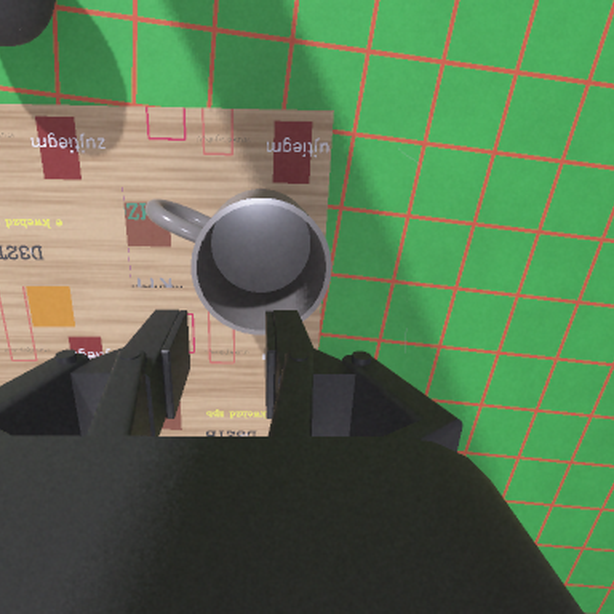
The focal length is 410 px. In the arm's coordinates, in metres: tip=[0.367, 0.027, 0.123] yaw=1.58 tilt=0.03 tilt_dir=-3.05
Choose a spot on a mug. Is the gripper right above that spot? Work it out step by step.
Mug: pixel (251, 256)
Going straight down, the gripper lands at: (244, 246)
Offset right in the image: about 0.005 m
Offset up in the image: about -0.008 m
Image right, in the arm's axes = (cos(yaw), sin(yaw)) = (cos(1.58), sin(1.58)) = (-0.009, 1.000)
Image up, in the arm's axes = (-sin(yaw), cos(yaw)) = (-1.000, -0.009)
Move = offset right * image right + offset up * image up = 0.005 * (-0.009, 1.000) + (-0.008) * (-1.000, -0.009) = (0.008, 0.005) m
Goal = tip + move = (0.367, 0.027) + (0.008, 0.005) = (0.375, 0.032) m
Length of the move = sqrt(0.008^2 + 0.005^2) = 0.009 m
Lined up (within 0.02 m)? 0.009 < 0.02, so yes
